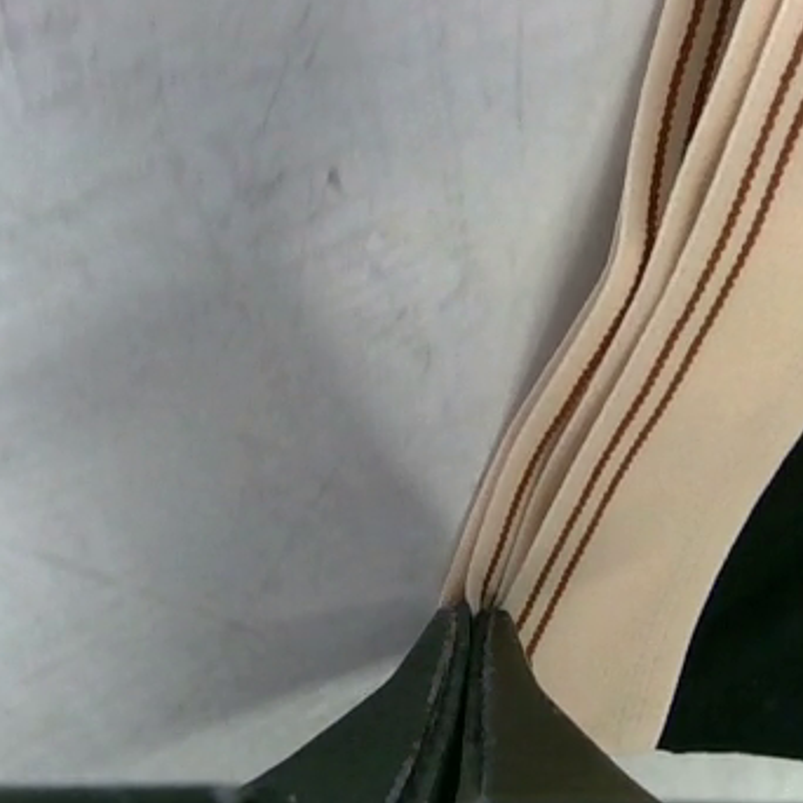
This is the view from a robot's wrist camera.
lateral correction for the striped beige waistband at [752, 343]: right
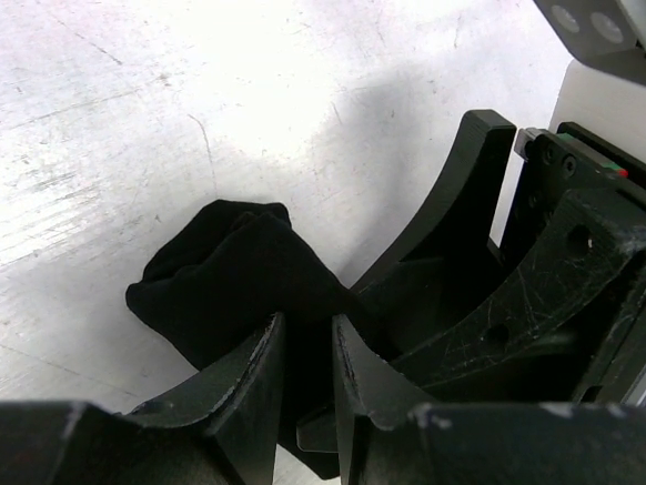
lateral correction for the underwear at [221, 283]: left
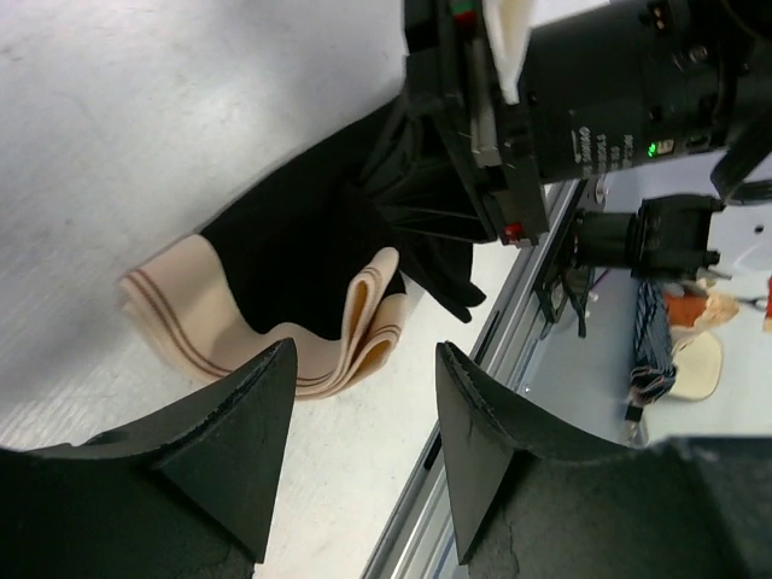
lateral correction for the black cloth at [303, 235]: left
